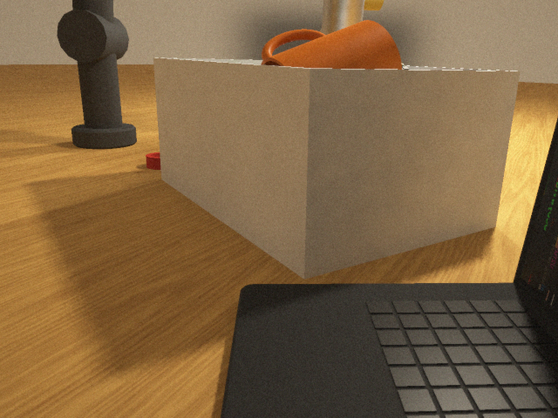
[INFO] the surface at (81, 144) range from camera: 0.921 m.
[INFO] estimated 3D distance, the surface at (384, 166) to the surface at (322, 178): 0.066 m.
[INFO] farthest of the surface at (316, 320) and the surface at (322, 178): The surface at (322, 178).
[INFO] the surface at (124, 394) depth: 0.267 m.
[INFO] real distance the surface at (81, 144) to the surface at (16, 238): 0.470 m.
